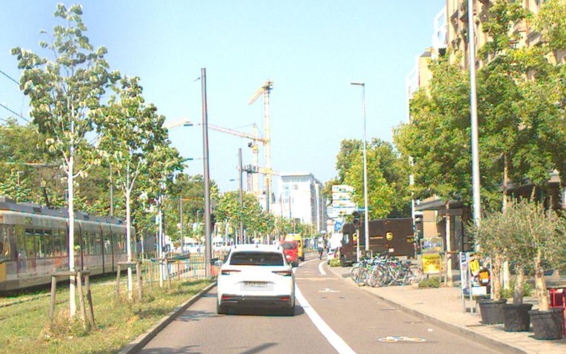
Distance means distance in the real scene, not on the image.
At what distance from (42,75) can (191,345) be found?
17.4 feet

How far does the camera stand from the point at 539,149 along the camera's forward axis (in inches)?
1103

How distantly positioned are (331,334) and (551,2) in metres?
6.83

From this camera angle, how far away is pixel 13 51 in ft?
60.8

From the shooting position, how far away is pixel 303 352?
16044 millimetres

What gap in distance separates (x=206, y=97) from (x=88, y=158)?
34013mm

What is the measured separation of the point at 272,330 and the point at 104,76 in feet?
17.9

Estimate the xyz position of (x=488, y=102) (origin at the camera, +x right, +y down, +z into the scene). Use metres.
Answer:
(5.46, -1.87, 28.83)

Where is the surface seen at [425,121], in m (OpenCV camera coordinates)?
(4.78, -1.77, 36.42)

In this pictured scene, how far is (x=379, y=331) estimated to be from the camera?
799 inches

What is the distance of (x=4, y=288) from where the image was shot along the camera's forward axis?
125ft

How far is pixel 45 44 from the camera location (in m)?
18.9

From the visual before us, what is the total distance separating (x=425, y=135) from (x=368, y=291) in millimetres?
5555

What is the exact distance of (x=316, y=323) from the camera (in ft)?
74.6

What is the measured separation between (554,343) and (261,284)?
9.41 m

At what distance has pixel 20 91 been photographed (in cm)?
1871

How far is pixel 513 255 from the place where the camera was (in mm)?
16579

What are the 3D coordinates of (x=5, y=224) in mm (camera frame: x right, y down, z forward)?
(-9982, 1626, 38480)
